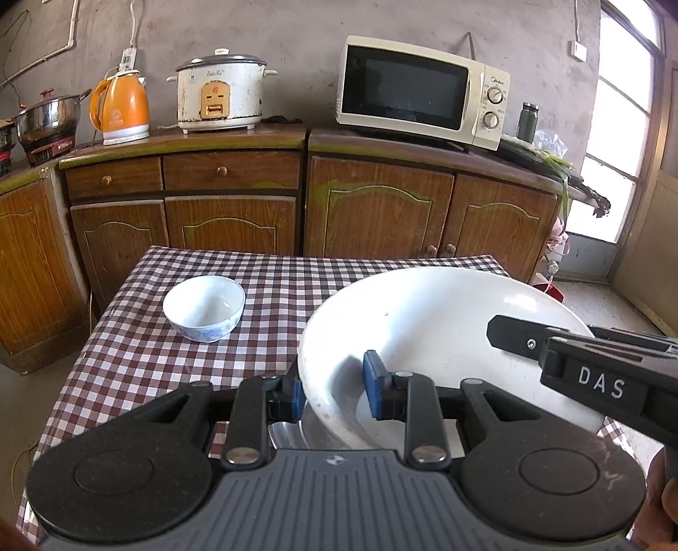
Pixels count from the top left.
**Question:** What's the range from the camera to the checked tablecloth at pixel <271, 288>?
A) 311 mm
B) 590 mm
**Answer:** B

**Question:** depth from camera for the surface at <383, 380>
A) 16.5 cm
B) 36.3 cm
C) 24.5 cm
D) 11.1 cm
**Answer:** D

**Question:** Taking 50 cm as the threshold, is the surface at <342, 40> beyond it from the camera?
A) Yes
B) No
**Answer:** A

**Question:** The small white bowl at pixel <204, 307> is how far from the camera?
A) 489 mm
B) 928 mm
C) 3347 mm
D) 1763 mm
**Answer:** A

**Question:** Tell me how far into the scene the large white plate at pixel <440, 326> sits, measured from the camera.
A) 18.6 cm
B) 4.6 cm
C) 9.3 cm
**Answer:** A

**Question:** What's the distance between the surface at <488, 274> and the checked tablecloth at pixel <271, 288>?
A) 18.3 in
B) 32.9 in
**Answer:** A

